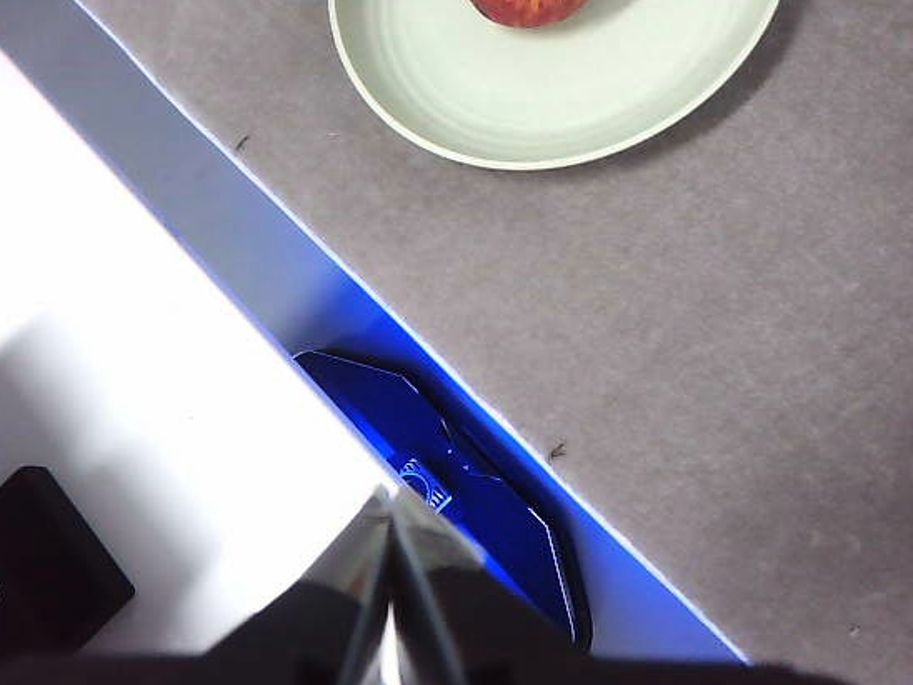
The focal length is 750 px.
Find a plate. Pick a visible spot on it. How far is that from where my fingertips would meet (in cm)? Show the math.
Where the fingertips would meet: at (392, 510), depth ≈ 13.4 cm
Plate: at (545, 85), depth ≈ 34.2 cm
Ahead = object depth - fingertip depth = 34.2 - 13.4 = 20.8 cm
Right of the fingertips ≈ 6.9 cm
Down from the fingertips ≈ -15.3 cm
Straight-line distance = √(ahead² + right² + down²) = √(20.8² + 6.9² + (-15.3)²) = 26.7 cm
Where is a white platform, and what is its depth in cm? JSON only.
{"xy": [65, 319], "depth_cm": 39.0}
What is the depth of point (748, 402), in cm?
30.5
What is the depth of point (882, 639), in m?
0.282
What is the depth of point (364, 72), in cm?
35.4
